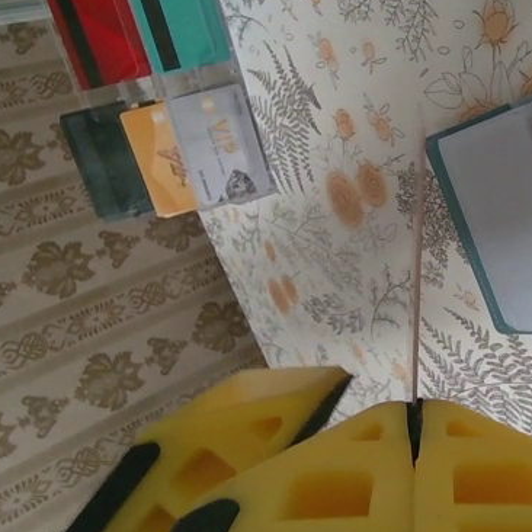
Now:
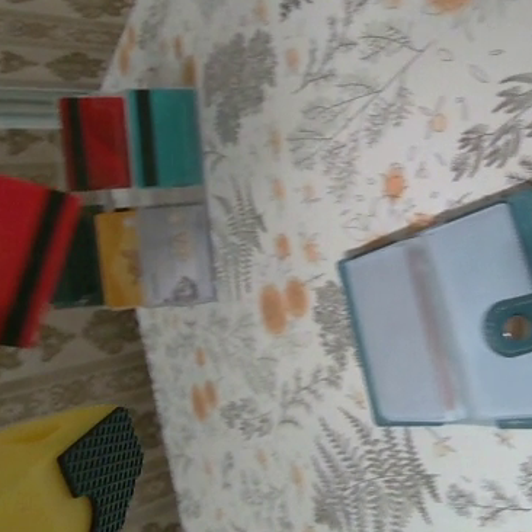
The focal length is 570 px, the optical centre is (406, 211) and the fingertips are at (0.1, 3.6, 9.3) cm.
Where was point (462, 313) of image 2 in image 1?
out of view
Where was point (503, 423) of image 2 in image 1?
out of view
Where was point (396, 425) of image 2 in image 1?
[527, 333]
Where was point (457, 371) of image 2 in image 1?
out of view
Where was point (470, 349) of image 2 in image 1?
out of view
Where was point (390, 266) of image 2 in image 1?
[505, 141]
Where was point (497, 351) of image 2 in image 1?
out of view
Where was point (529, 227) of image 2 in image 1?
out of view
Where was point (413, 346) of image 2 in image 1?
out of view
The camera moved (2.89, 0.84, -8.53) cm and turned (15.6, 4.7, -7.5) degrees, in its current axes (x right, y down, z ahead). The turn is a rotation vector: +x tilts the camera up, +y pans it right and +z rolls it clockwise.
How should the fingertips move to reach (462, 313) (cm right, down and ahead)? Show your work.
In image 1: out of view, so can't triangulate
Estimated depth ≈ 27.7 cm
Right of the camera = (x - centre x) * depth / focal length = (462 - 406) * 27.7 / 570 = 2.7 cm
Down from the camera = (y - centre y) * depth / focal length = (313 - 211) * 27.7 / 570 = 5.0 cm
From the fingertips = (right, down, depth) - fingertips = (2.7, 5.0, 27.7) - (0.1, 3.6, 9.3) = (2.6, 1.4, 18.4) cm
Between the fingers? no
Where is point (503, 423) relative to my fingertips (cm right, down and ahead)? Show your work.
In image 1: out of view, so can't triangulate
Estimated depth ≈ 26.7 cm
Right of the camera = (x - centre x) * depth / focal length = (503 - 406) * 26.7 / 570 = 4.5 cm
Down from the camera = (y - centre y) * depth / focal length = (423 - 211) * 26.7 / 570 = 9.9 cm
From the fingertips = (right, down, depth) - fingertips = (4.5, 9.9, 26.7) - (0.1, 3.6, 9.3) = (4.4, 6.3, 17.4) cm
Between the fingers? no
